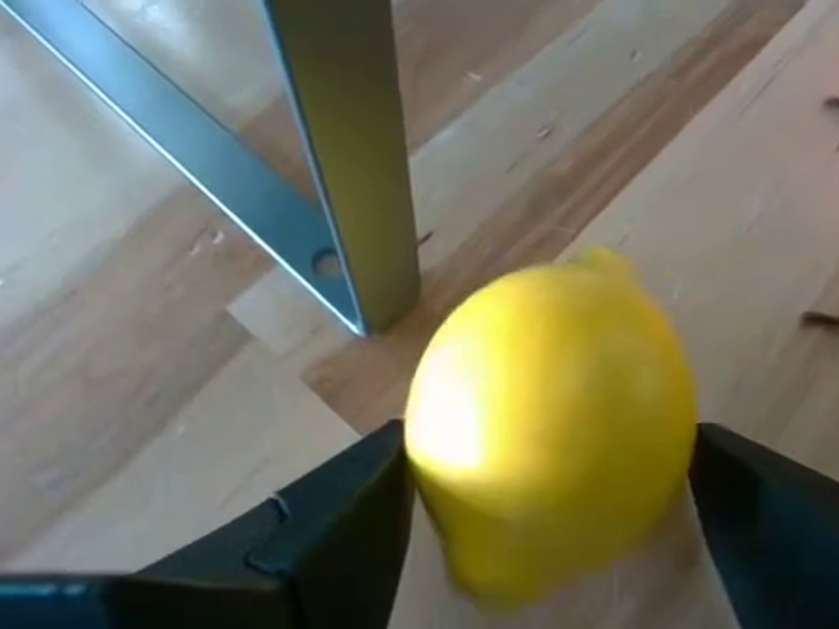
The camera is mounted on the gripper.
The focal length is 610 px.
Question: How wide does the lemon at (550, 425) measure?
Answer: 4 centimeters.

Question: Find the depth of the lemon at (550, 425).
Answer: 8 centimeters.

